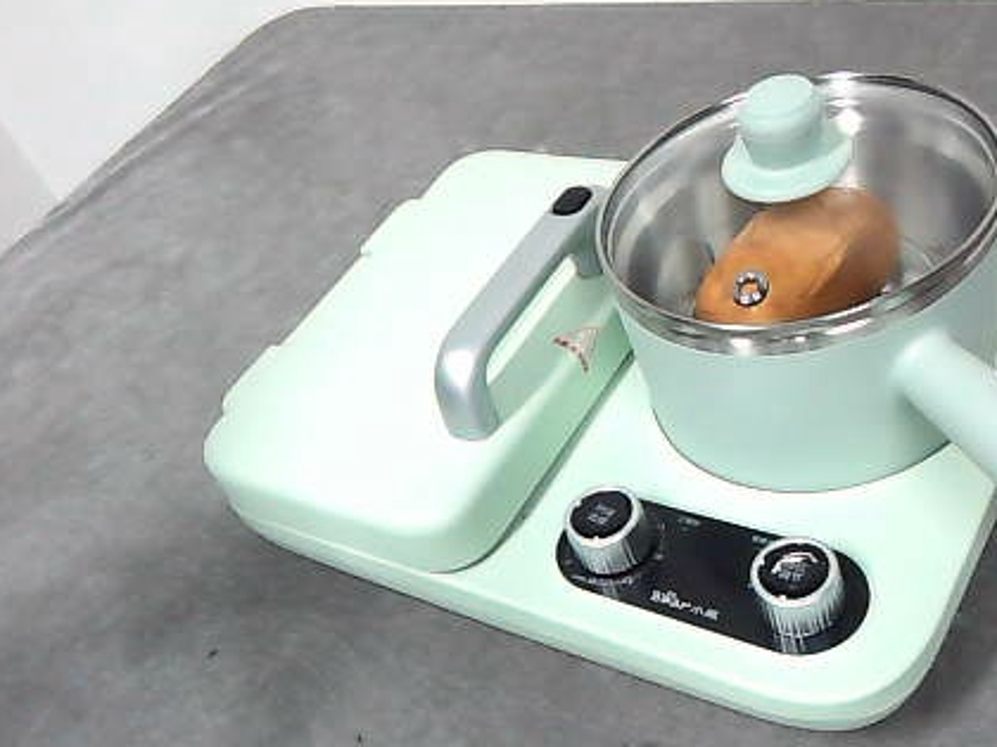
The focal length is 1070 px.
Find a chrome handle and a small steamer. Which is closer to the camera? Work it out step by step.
Chrome handle: at (499, 326), depth: about 45.3 cm
Small steamer: at (817, 373), depth: about 38.4 cm
Depths: 38.4 < 45.3
Closer: small steamer
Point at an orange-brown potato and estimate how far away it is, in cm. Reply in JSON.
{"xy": [803, 259], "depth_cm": 40.2}
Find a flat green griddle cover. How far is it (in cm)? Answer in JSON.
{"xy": [416, 373], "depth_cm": 50.1}
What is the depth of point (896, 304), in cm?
36.9
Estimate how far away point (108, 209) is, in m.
0.885
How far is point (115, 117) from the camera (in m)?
1.324
